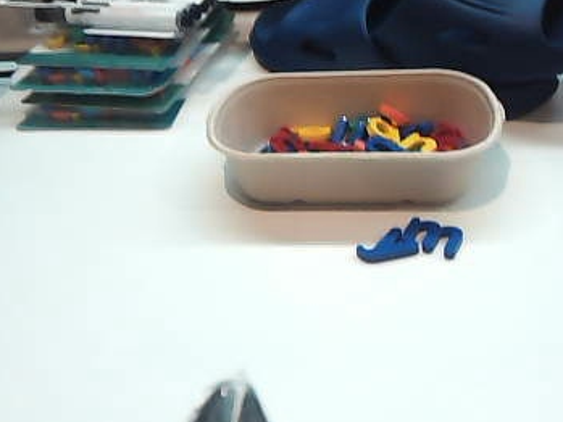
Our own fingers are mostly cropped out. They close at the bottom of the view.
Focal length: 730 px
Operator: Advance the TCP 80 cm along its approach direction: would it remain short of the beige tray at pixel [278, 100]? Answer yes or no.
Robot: no
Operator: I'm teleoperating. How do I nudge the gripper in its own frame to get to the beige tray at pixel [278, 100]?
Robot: 1.8 cm left; 18.7 cm down; 40.6 cm forward
